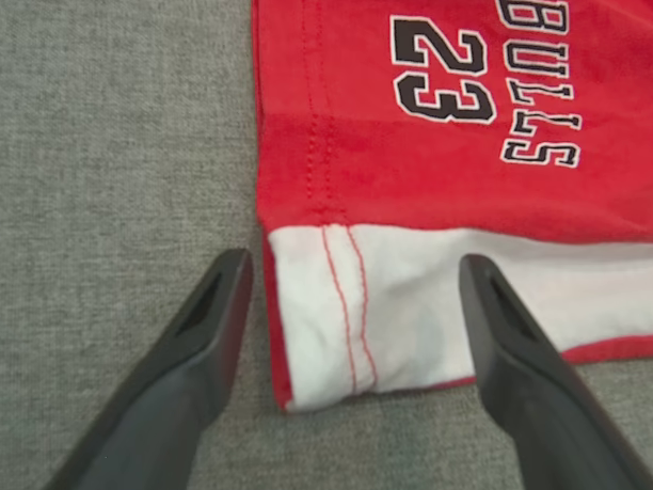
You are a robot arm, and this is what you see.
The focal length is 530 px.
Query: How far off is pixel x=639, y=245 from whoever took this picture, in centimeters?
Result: 14.5
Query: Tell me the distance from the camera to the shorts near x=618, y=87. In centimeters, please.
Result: 16.3
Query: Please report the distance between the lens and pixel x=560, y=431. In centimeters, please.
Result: 7.0
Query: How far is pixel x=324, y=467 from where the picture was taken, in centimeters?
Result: 10.8
